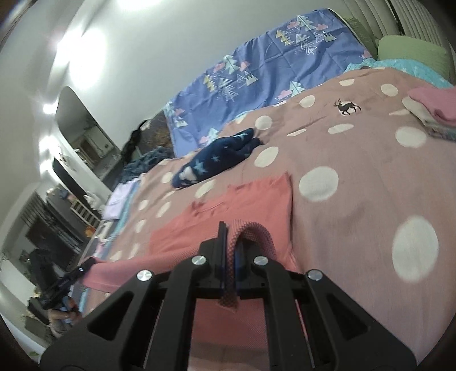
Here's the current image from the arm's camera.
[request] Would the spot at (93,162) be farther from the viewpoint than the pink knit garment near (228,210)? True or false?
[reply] True.
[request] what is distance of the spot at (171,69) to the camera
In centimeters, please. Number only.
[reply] 118.4
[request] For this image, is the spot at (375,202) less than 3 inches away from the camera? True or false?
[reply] False.
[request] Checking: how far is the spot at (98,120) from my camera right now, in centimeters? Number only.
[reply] 163.4
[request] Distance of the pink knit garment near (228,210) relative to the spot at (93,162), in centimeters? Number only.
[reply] 446.6
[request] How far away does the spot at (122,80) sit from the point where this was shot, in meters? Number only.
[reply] 1.300
